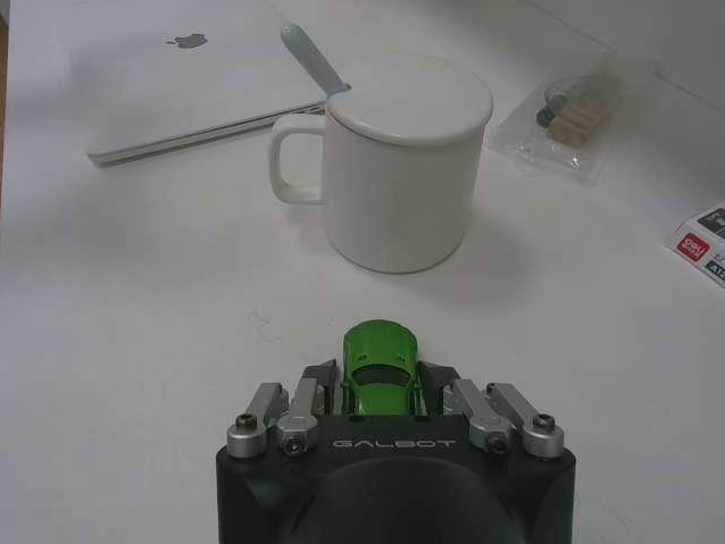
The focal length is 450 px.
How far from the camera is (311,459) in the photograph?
116 mm

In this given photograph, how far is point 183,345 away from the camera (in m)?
0.23

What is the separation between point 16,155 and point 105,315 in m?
0.18

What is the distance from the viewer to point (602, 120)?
367 mm

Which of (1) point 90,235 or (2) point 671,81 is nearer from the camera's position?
(1) point 90,235

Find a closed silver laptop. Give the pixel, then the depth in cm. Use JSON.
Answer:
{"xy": [186, 78], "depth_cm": 39.2}

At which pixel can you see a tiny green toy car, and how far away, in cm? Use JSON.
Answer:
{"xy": [380, 371], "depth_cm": 20.3}

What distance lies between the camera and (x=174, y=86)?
1.257ft

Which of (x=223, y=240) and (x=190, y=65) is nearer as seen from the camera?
(x=223, y=240)

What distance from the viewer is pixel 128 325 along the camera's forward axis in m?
0.24

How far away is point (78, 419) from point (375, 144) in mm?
192

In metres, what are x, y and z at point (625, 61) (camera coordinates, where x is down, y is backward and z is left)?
(-0.207, -0.439, -0.259)

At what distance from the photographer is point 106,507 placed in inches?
7.29

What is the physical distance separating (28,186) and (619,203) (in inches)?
16.53

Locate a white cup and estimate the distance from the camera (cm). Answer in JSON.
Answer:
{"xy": [393, 165], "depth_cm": 21.3}

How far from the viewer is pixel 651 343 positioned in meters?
0.24

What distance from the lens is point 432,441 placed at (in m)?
0.12

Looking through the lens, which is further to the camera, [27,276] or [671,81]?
[671,81]

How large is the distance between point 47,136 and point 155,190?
0.396ft

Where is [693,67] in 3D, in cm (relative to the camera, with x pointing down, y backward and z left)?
(-18.8, -41.0, -30.4)
